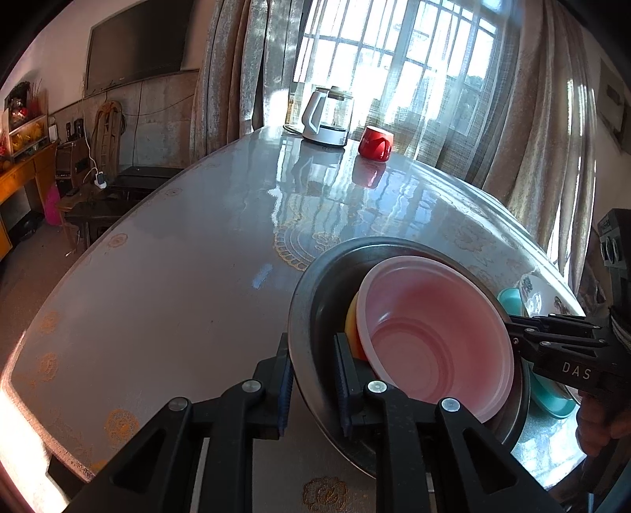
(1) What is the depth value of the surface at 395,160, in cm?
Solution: 66.9
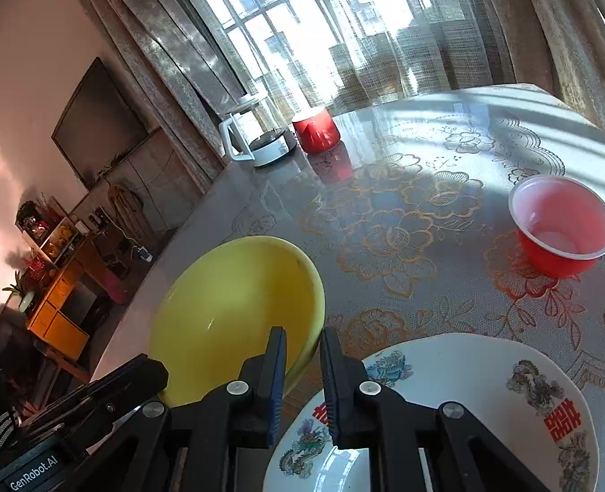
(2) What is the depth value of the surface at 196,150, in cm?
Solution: 118.5
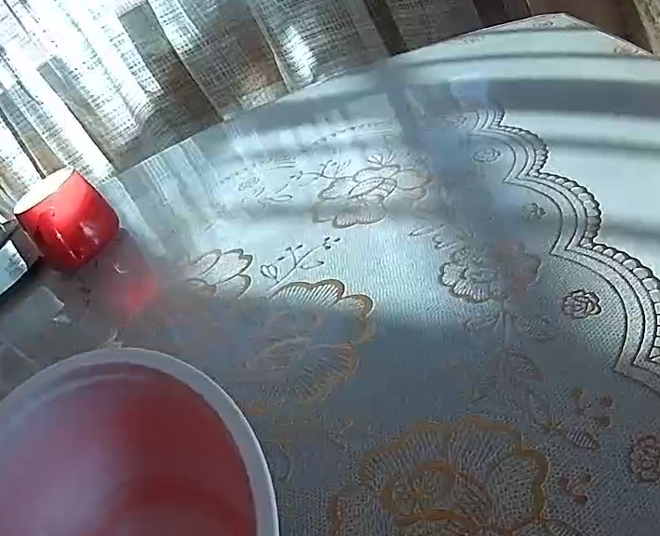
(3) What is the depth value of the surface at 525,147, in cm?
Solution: 40.7
